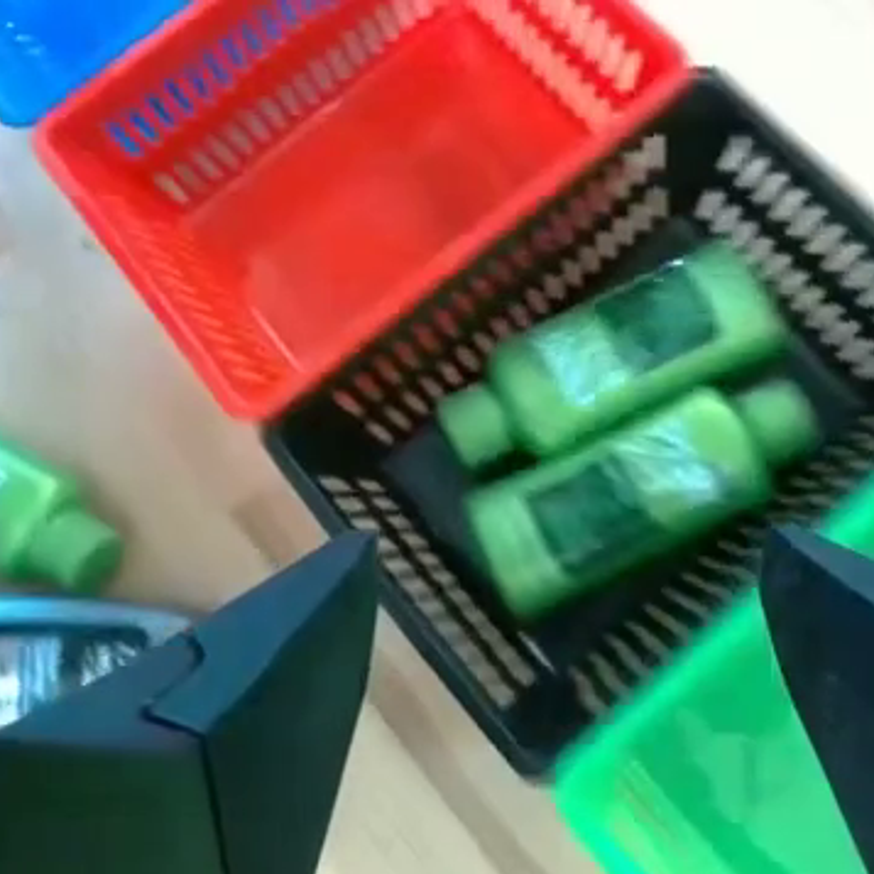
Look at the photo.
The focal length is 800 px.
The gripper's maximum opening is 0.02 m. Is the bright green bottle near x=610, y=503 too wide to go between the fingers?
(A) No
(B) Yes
B
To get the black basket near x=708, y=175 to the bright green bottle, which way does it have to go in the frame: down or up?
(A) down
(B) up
A
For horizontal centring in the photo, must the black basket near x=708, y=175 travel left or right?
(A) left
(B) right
A
